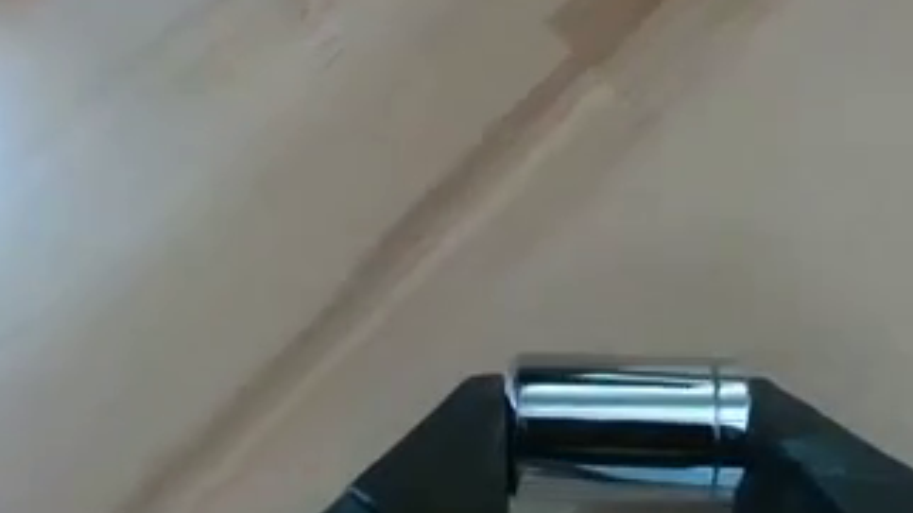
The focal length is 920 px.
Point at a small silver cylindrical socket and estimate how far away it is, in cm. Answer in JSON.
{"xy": [630, 426], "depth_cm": 9.6}
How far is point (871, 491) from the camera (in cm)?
7.5
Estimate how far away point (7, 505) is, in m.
0.126
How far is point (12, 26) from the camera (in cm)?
14.9
